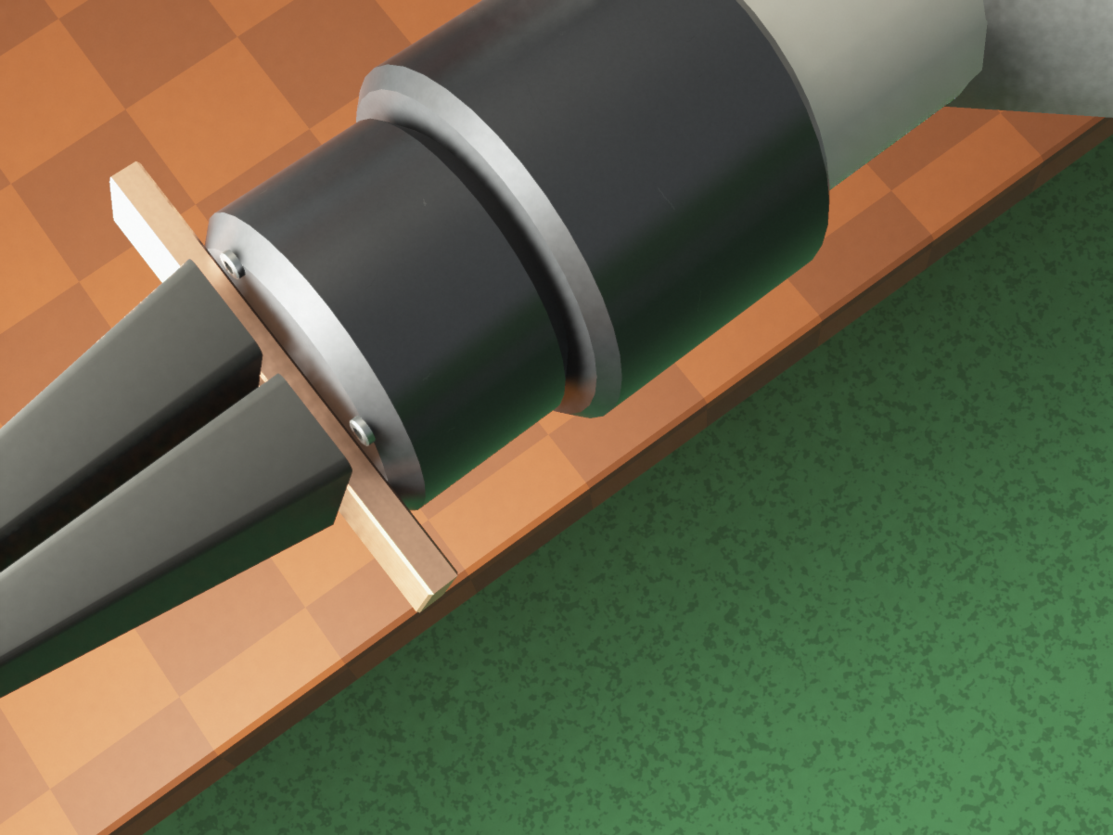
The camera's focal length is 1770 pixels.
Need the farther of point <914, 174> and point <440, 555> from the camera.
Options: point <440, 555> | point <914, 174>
point <914, 174>
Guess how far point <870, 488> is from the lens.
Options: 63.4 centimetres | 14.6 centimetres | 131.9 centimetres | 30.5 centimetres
131.9 centimetres
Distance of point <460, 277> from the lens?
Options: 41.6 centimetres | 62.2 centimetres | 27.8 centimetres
27.8 centimetres
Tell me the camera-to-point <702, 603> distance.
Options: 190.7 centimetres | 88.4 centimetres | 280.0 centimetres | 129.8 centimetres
129.8 centimetres
